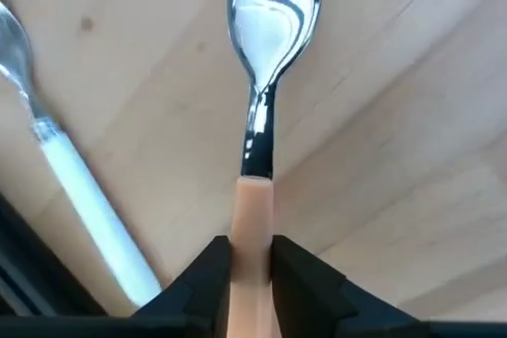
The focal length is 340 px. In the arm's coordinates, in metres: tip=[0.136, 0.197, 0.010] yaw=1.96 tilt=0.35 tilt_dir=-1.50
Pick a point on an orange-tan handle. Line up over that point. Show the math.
Orange-tan handle: pixel (251, 225)
Spot straight below the gripper: (248, 249)
Error right in the image ≈ 0.003 m
Error up in the image ≈ 0.011 m
Image right, in the arm's axes = (cos(yaw), sin(yaw)) = (cos(1.96), sin(1.96)) = (-0.379, 0.925)
Image up, in the arm's axes = (-sin(yaw), cos(yaw)) = (-0.925, -0.379)
Move = error right * image right + error up * image up = 0.003 * (-0.379, 0.925) + 0.011 * (-0.925, -0.379) = (-0.011, -0.001) m
Target = tip + move = (0.136, 0.197) + (-0.011, -0.001) = (0.125, 0.196) m
Distance to move = sqrt((-0.011)^2 + (-0.001)^2) = 0.011 m
Lined up already (within 0.02 m)? 0.011 < 0.02, so yes
